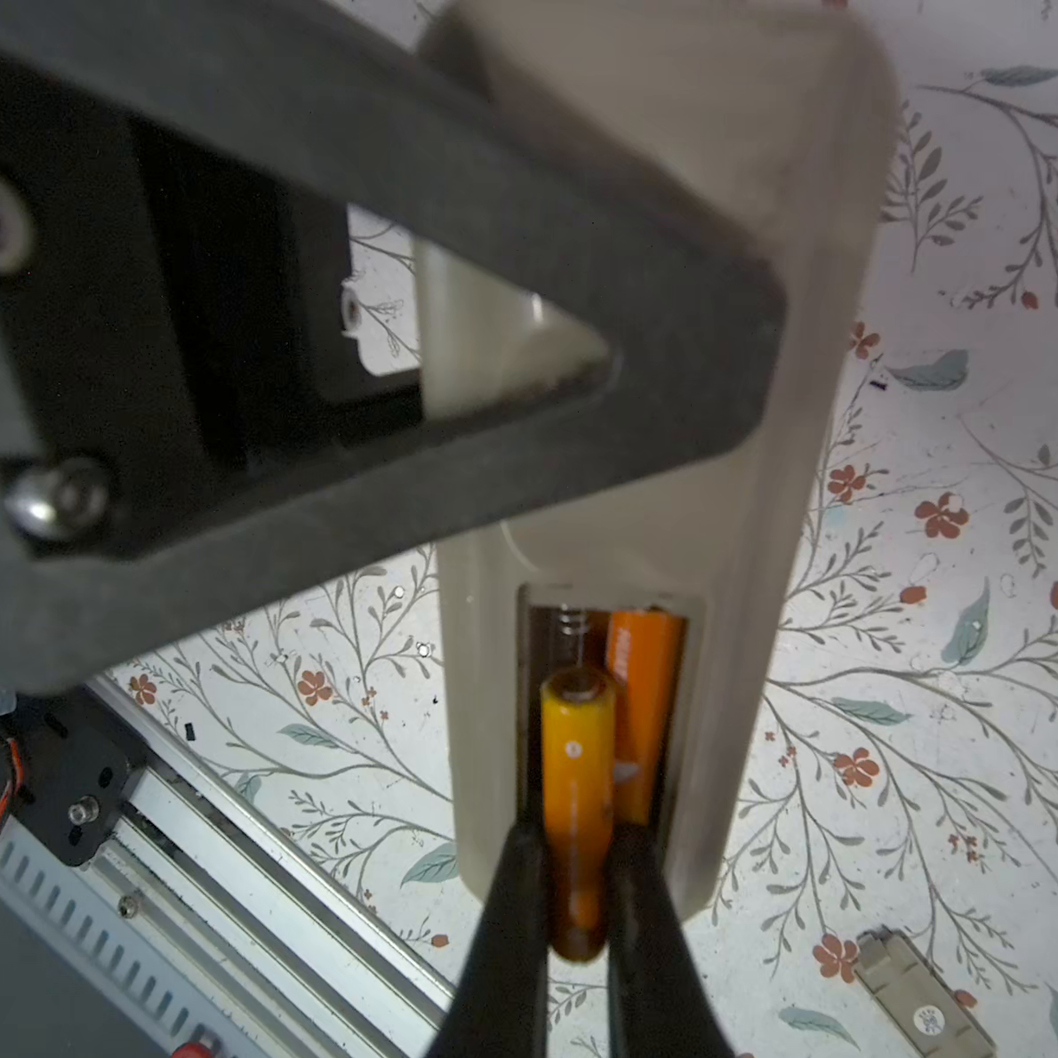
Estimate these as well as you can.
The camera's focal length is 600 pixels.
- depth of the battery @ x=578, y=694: 7.8 centimetres
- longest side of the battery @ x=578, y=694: 4.4 centimetres
